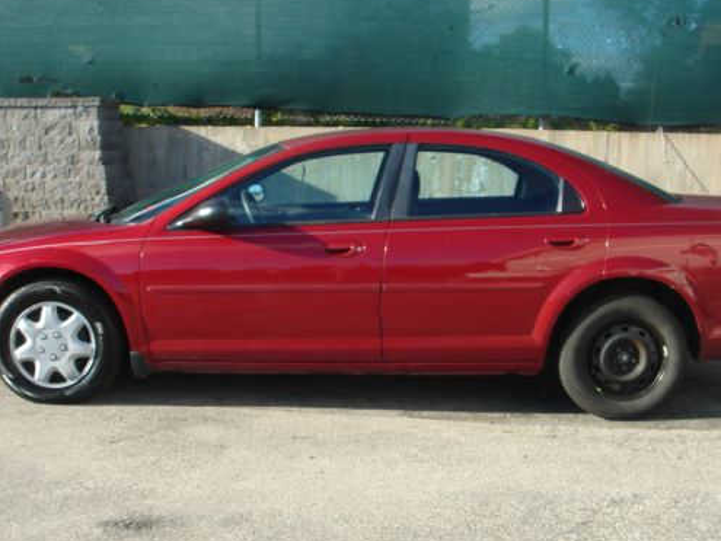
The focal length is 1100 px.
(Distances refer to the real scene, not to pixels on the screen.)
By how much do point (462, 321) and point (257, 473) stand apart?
1372 millimetres

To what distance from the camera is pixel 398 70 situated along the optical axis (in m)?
11.0

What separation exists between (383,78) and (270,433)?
6.22m

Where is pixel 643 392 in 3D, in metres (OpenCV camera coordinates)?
(1.47, 0.64, 5.68)

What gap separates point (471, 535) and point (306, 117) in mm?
7540

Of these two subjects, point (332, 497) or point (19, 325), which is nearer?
point (332, 497)

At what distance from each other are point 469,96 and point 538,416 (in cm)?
569

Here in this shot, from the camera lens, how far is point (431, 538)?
416 centimetres

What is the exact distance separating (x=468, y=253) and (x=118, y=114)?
661 centimetres

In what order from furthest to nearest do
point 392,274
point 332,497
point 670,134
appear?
point 670,134 > point 392,274 > point 332,497

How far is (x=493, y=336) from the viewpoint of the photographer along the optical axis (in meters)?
5.61

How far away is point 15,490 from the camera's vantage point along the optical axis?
4.63 m

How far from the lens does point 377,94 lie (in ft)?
36.2

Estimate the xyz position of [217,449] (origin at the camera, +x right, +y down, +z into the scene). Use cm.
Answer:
(-68, 85, 518)

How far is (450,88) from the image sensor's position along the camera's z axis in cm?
1093

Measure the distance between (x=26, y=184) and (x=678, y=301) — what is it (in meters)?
7.40

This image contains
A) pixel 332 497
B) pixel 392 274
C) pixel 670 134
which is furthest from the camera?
pixel 670 134

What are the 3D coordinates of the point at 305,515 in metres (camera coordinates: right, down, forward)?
(-0.22, 0.98, 4.39)

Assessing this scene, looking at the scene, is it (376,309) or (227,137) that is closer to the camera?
(376,309)

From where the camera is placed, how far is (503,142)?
586 cm

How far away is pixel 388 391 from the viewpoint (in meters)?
6.26

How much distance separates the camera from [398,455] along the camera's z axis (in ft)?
16.8
